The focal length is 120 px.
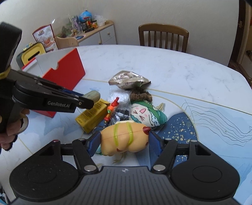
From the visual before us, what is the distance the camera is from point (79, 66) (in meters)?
0.364

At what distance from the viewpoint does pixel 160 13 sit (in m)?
0.806

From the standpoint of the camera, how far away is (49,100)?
0.352 ft

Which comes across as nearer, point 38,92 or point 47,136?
point 38,92

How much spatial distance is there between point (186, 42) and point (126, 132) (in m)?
1.008

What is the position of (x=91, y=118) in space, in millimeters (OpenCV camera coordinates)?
(-69, 25, 232)

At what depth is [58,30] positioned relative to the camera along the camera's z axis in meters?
0.703

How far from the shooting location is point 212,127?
0.702ft

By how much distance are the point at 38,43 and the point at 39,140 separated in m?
0.643

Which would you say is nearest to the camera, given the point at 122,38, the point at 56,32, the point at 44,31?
the point at 44,31

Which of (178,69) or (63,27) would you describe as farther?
(63,27)

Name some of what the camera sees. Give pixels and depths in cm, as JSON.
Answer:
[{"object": "hotdog toy", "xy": [124, 138], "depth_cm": 13.3}, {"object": "globe", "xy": [85, 15], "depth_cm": 89.5}, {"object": "low sideboard", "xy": [101, 34], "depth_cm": 88.0}, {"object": "red box", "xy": [66, 68], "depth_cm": 30.6}]

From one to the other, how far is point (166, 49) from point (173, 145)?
513mm

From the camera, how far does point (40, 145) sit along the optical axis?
23.0 centimetres

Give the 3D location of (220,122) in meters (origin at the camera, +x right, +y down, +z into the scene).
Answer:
(0.236, 0.040, 0.218)

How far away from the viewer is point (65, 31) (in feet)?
2.478

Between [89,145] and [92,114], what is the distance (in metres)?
0.146

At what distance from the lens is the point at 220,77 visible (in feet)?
1.073
